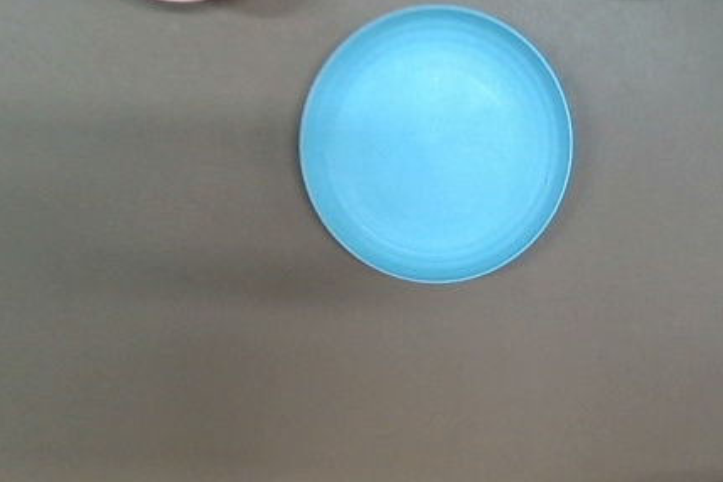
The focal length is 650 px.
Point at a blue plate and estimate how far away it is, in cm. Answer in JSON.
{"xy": [435, 142], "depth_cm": 48.9}
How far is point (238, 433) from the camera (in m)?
0.573
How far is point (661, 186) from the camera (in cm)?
50.3
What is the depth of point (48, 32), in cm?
46.5
